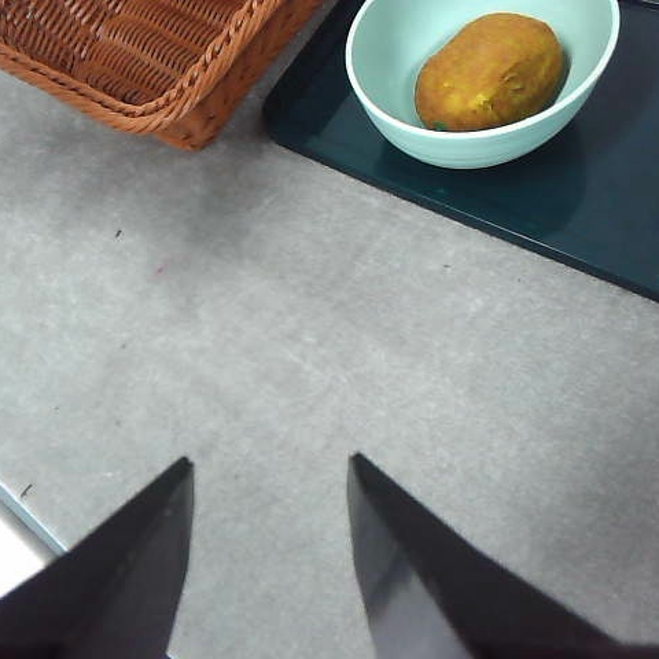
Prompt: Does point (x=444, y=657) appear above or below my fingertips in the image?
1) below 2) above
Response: 1

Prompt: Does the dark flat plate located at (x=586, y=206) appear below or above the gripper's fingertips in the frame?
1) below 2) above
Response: 2

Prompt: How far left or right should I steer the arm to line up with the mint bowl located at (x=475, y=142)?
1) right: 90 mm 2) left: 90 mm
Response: 1

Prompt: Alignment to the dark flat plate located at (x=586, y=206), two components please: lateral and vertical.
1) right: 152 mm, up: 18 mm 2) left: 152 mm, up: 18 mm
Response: 1

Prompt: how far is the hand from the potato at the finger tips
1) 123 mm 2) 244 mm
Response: 2

